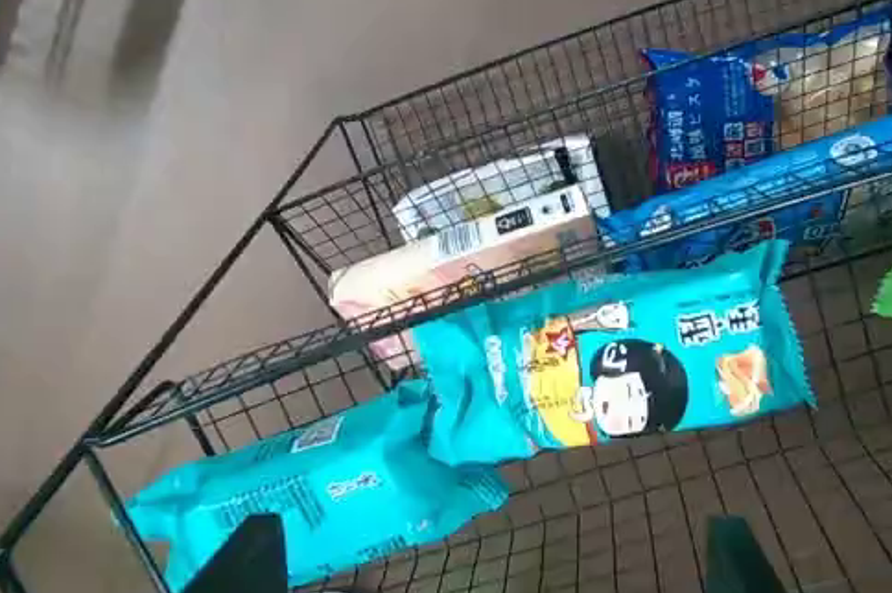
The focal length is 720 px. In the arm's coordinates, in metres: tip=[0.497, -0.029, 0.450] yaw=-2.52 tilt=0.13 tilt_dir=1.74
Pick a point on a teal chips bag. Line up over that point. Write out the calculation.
Teal chips bag: at (614, 361)
Going straight down, the gripper lands at: (525, 401)
Gap right in the picture ≈ 0.027 m
Gap up in the picture ≈ 0.012 m
Picture right, in the arm's axes = (cos(yaw), sin(yaw)) = (cos(-2.52), sin(-2.52)) = (-0.813, -0.582)
Picture up, in the arm's axes = (-sin(yaw), cos(yaw)) = (0.582, -0.813)
Move = gap right * picture right + gap up * picture up = 0.027 * (-0.813, -0.582) + 0.012 * (0.582, -0.813) = (-0.015, -0.025) m
New position = tip + move = (0.497, -0.029) + (-0.015, -0.025) = (0.482, -0.054) m
Length of the move = sqrt((-0.015)^2 + (-0.025)^2) = 0.029 m
Lined up before the move (within 0.02 m)? 0.029 >= 0.02, so no
